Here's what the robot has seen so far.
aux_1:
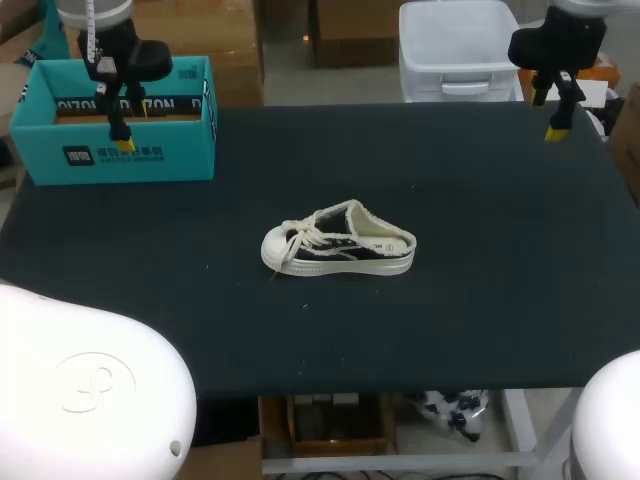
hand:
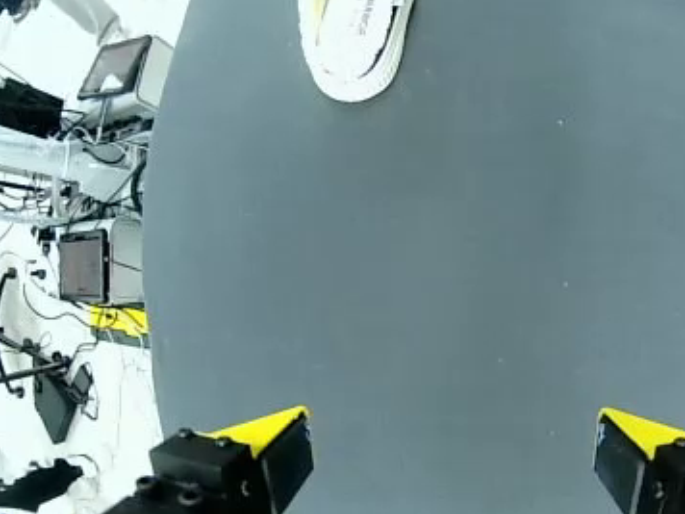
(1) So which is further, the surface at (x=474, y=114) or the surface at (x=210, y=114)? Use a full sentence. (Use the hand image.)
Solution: Between the surface at (x=474, y=114) and the surface at (x=210, y=114), the more distant from the lens is the surface at (x=210, y=114).
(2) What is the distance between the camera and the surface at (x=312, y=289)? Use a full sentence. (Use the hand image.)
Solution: The surface at (x=312, y=289) lies at roughly 13.8 in from the camera.
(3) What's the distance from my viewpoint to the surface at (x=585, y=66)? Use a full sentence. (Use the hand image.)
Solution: Relative to the camera, the surface at (x=585, y=66) sits at a depth of 11.3 in.
